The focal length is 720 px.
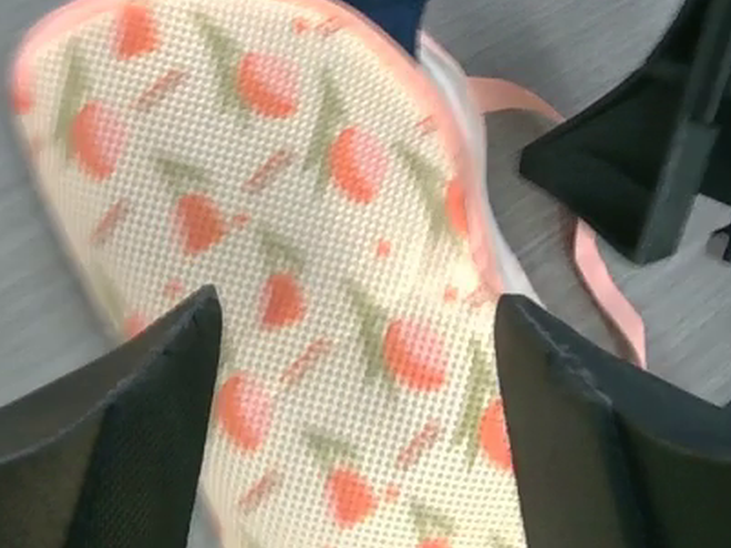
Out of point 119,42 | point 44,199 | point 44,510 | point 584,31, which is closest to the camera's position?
point 44,510

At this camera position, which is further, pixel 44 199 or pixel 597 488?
pixel 44 199

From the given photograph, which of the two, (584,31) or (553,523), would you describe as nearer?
(553,523)

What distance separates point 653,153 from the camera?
9.10 inches

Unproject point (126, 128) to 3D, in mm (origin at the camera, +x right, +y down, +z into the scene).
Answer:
(-91, -56, 271)

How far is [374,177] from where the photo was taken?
27.4cm

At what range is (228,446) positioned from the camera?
280mm

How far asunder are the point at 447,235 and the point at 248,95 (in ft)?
0.310

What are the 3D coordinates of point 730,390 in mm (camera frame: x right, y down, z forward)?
(202, 64, 396)

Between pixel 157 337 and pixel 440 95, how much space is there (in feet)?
0.659

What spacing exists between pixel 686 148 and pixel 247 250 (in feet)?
0.517

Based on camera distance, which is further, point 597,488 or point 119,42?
point 119,42

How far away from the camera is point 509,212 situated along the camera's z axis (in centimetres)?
36.6

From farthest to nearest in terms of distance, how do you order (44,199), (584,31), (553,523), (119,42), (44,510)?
(584,31)
(44,199)
(119,42)
(553,523)
(44,510)

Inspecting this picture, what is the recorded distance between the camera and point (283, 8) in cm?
26.9

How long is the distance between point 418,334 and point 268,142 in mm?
95

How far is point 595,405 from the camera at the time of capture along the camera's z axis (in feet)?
0.295

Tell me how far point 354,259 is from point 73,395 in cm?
18.9

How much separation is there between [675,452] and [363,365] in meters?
0.219

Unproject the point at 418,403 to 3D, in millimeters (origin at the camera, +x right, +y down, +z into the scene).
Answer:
(21, 50, 283)

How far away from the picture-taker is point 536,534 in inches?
4.82

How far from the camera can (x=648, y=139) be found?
23.2cm

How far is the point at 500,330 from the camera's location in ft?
0.488
